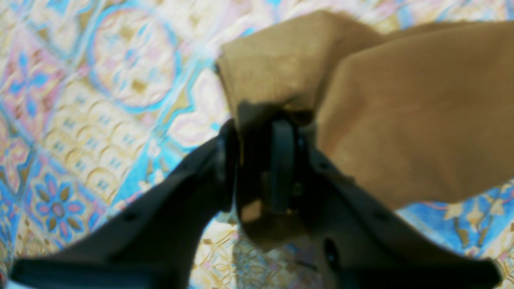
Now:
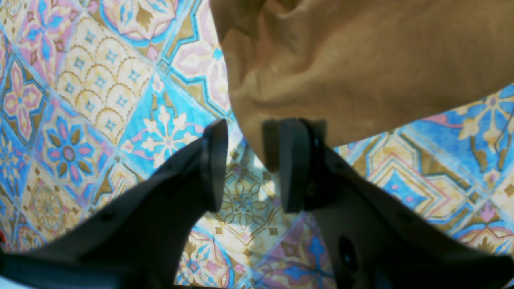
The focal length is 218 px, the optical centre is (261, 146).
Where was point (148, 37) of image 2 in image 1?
[144, 104]
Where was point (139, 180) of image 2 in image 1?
hidden
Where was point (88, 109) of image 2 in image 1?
[80, 168]
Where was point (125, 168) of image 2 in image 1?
hidden
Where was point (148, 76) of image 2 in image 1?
[144, 141]
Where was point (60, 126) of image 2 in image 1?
[49, 182]
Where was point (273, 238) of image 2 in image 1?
out of view
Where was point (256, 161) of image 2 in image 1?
hidden
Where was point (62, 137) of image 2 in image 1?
[51, 193]
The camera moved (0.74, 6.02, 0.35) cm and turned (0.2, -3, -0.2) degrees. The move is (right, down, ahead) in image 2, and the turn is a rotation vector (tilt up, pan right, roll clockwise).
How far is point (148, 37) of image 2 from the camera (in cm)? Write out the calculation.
Same point in image 1: (144, 104)
Lens distortion: small
Corrected for the turn = (144, 104) rotated by (-0.2, 3, 0.2) degrees = (159, 105)
Disparity in y = 105 − 37 = 68 px
Pixels from centre = 105 − 146 = -41 px
Depth = (focal length × move down − pixels from centre × move ahead) ÷ disparity = (218 × 6.02 − (-41) × 0.35) ÷ 68 = (1312.36 − (-14.35)) ÷ 68 = 1326.71 ÷ 68 = 19.5 cm
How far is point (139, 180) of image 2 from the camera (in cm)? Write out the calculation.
Same point in image 1: hidden, so can't triangulate
Estimated depth ≈ 22.2 cm
